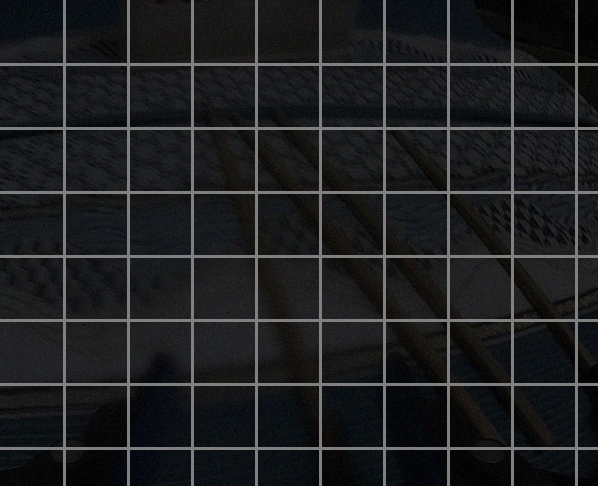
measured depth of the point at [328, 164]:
24 cm
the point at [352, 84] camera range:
32 cm
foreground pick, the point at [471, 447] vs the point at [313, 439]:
the point at [471, 447]
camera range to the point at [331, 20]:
33 cm
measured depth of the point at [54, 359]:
14 cm
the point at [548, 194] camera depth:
27 cm
